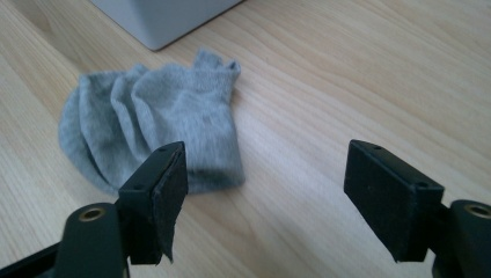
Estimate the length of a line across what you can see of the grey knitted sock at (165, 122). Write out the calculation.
Actual size ≈ 8.9 cm
Edges: (59, 126), (232, 120)
Apparent size = √((232 - 59)² + (126 - 120)²) = 173 px
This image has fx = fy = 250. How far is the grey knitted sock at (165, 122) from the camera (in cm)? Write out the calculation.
Distance from the camera = focal length × actual size / apparent size = 250 × 8.9 / 173 = 12.9 cm
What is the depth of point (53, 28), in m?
0.213
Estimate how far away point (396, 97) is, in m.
0.175
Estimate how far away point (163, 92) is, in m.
0.149
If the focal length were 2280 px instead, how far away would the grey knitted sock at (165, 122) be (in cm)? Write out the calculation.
Distance from the camera = focal length × actual size / apparent size = 2280 × 8.9 / 173 = 117.3 cm
